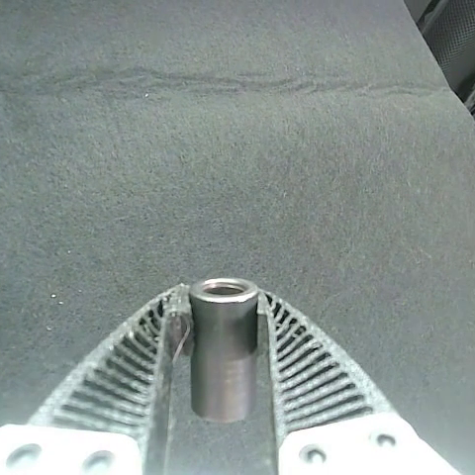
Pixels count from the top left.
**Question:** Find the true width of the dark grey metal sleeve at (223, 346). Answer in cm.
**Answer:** 1.8 cm

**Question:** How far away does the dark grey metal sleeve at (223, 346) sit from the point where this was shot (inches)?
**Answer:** 4.9 in

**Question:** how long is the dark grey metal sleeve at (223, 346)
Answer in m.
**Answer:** 0.042 m

